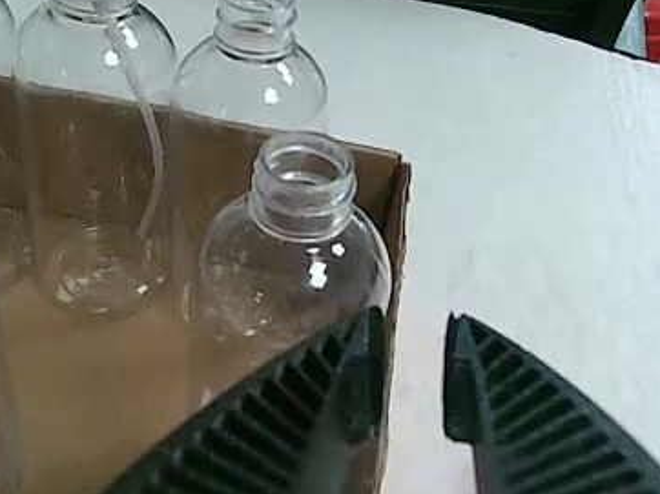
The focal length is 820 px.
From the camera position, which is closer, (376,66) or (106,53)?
(106,53)

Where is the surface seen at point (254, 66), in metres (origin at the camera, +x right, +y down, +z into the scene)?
(-0.018, -0.043, 0.198)

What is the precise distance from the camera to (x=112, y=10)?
19.9 cm

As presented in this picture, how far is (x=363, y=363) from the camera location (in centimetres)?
11.8

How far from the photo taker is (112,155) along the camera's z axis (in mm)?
235

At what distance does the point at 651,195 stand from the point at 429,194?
0.339 ft

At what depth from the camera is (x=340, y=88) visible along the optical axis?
37.6 cm

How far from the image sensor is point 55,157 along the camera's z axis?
237 millimetres

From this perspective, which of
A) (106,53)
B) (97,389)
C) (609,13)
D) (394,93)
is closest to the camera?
(106,53)

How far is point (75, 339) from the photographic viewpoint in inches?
9.99

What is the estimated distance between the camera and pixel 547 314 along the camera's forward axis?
0.940ft

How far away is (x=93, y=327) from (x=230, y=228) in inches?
4.42

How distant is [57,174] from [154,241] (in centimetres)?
3.6

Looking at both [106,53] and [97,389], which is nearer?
[106,53]

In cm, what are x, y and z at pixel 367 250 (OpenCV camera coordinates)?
(0.7, 0.1, 16.1)

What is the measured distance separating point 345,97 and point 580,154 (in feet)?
0.362

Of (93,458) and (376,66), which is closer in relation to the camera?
(93,458)

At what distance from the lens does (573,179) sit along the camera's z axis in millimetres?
347

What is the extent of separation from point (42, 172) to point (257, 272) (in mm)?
110

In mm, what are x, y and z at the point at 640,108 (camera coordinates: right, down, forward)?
(156, -70, 397)

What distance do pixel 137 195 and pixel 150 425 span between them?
0.065 metres

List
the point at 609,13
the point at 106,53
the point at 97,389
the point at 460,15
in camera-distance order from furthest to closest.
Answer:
the point at 609,13
the point at 460,15
the point at 97,389
the point at 106,53

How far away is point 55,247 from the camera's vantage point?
26.5 centimetres
